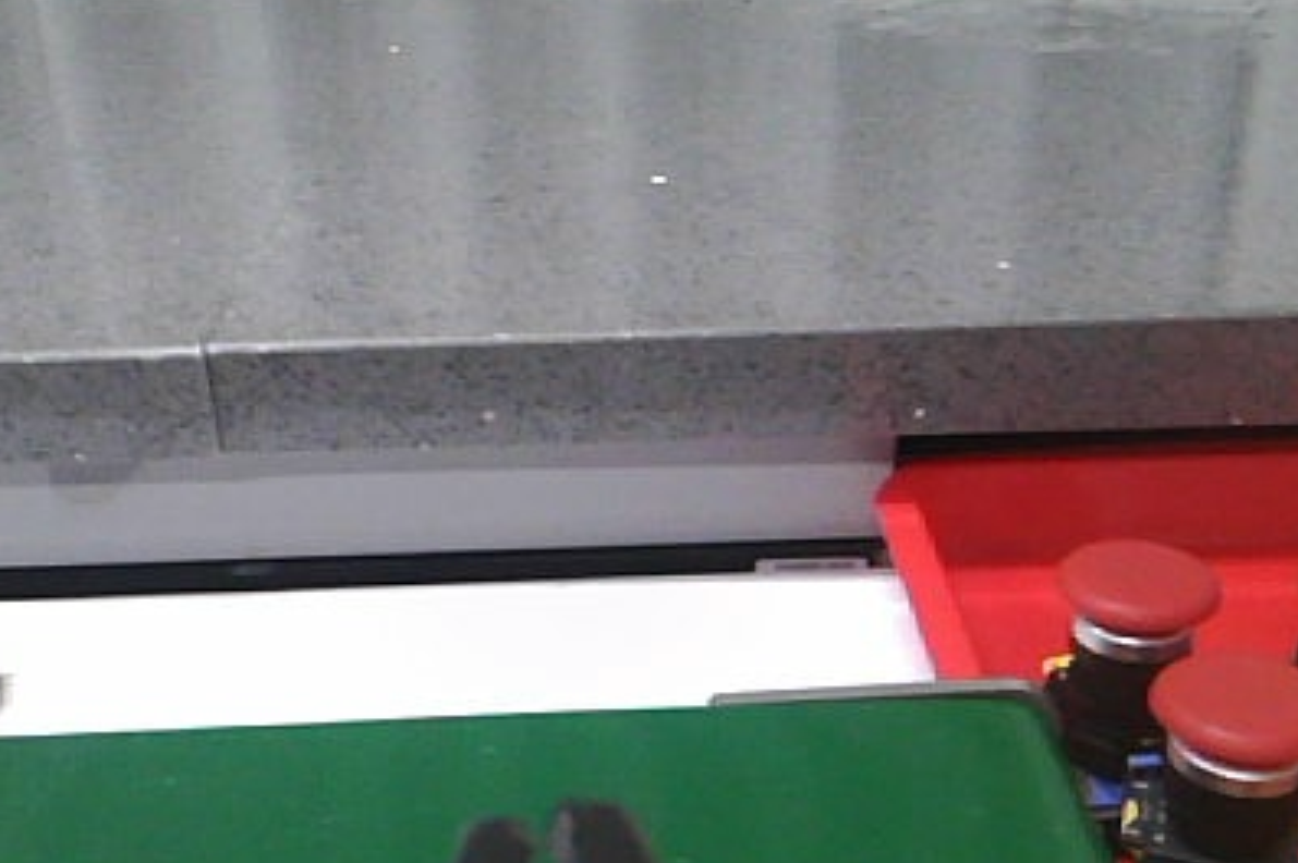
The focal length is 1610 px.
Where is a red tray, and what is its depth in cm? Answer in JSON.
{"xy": [979, 527], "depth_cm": 53.6}
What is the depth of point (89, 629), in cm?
54.5
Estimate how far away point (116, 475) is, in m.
0.548
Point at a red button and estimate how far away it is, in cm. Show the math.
Pixel: (1139, 586)
Edge pixels: (1064, 588), (1217, 588)
Size in the image = 1217 - 1064 = 153 px
Physical size: about 3.5 cm
Depth = focal length * physical size / size in the image = 1610 * 3.5 / 153 = 36.8 cm
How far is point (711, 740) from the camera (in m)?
0.360
